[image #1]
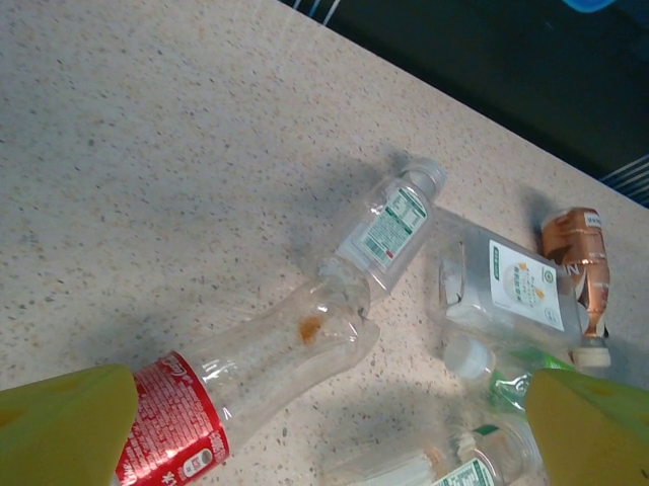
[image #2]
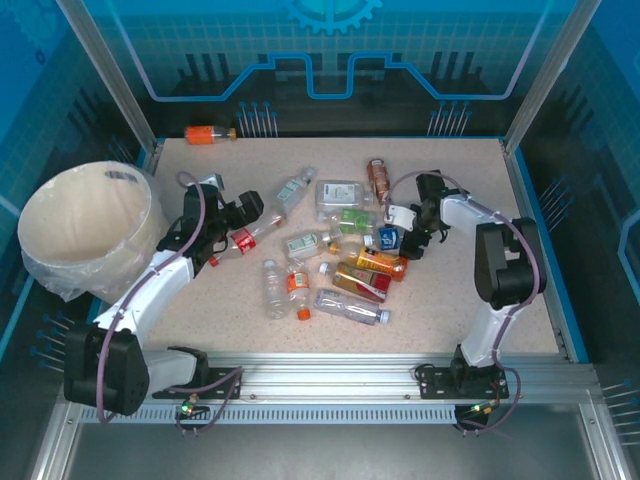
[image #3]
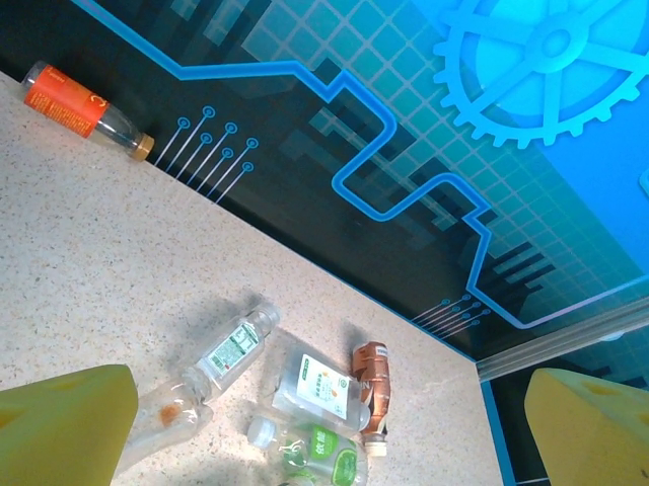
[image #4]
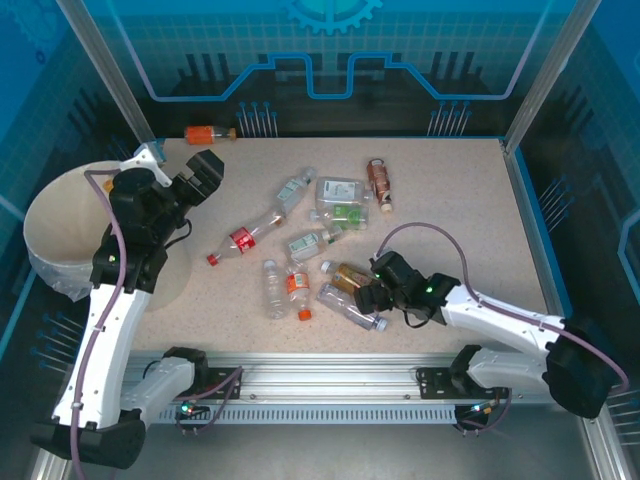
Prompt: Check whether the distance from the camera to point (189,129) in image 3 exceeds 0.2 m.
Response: Yes.

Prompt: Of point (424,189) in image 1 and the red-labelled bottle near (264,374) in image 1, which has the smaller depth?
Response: The red-labelled bottle near (264,374) in image 1.

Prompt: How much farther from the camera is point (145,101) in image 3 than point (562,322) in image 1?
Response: 0.196 m.

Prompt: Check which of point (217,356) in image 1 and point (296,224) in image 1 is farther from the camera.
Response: Point (296,224) in image 1.

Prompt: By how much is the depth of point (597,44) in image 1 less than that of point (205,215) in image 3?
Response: 0.182 m.

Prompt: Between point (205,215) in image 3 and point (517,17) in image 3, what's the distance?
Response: Around 0.492 m.

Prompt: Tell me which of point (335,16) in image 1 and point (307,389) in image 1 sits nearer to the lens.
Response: Point (307,389) in image 1.

